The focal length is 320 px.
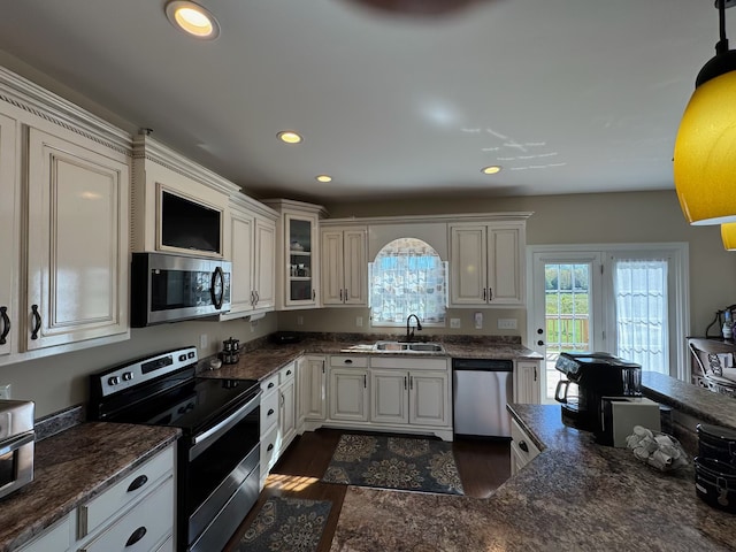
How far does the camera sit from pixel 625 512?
0.92 metres

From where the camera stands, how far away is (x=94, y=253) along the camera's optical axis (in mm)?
1390

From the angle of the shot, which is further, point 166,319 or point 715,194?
point 166,319

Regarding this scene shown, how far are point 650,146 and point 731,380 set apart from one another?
85.5 inches

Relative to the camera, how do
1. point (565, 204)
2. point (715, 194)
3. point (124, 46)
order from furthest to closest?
point (565, 204) → point (124, 46) → point (715, 194)

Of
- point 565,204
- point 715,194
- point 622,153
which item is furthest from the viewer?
point 565,204

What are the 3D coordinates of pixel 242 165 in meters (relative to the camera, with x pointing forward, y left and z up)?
(2.66, 1.06, 0.94)

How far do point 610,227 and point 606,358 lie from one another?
8.78 ft

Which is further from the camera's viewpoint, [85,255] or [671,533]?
[85,255]

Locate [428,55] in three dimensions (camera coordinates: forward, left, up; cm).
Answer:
(136, -26, 95)

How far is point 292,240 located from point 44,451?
8.03ft

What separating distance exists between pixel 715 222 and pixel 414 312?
313 centimetres

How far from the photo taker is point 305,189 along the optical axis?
337 cm

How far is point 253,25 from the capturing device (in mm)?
1204

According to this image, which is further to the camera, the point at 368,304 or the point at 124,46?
the point at 368,304

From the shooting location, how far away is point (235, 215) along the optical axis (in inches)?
101

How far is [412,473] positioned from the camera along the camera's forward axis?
2557 millimetres

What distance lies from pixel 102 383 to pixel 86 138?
3.97 ft

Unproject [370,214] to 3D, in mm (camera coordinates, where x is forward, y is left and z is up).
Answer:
(3918, -36, 764)

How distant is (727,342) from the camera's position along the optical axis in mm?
3072

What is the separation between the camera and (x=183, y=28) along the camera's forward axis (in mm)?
1206

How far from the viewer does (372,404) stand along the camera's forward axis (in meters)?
3.21

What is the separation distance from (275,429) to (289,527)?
74 cm
